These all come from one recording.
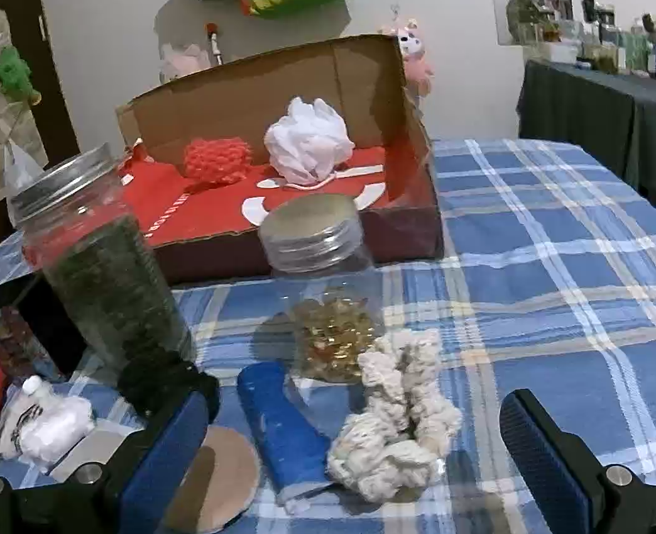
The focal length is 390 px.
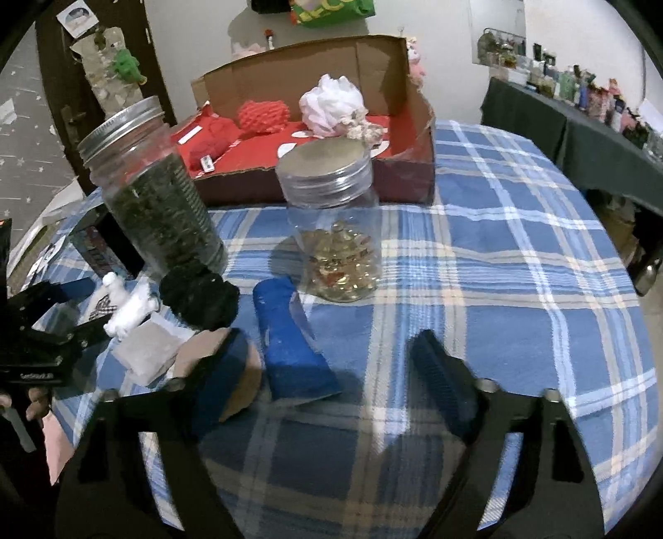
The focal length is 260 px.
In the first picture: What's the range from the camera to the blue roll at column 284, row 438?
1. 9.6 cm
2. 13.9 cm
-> 2
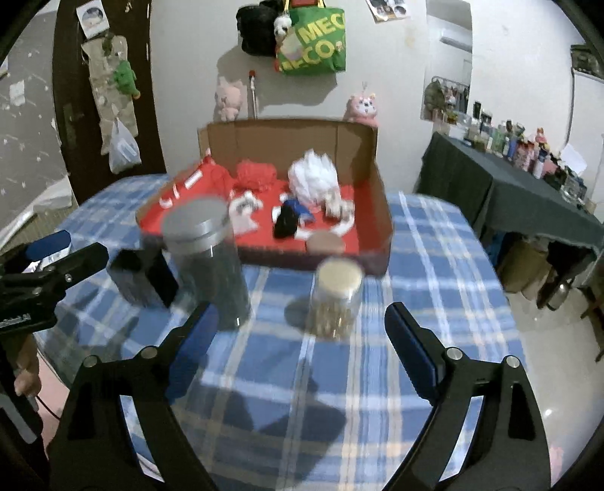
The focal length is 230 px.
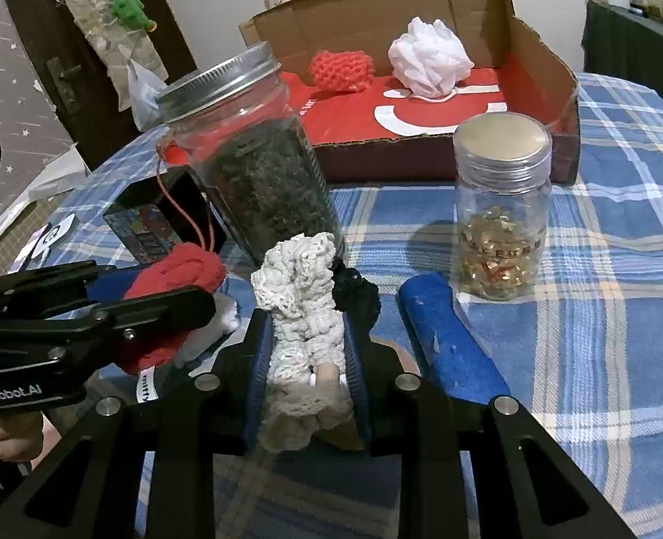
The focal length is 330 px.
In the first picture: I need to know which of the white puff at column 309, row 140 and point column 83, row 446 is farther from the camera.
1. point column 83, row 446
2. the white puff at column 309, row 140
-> 2
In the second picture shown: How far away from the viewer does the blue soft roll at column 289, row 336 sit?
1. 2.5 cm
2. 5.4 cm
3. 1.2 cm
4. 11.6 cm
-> 4
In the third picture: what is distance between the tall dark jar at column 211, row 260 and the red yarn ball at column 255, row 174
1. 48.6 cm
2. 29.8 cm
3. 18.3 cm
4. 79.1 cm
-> 2
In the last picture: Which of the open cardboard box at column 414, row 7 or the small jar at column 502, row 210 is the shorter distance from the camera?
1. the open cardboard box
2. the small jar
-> 2
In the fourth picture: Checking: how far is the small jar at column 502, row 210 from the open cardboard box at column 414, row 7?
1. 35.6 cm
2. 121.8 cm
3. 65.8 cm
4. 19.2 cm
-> 1
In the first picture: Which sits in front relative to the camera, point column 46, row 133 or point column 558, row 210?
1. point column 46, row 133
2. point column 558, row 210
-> 2
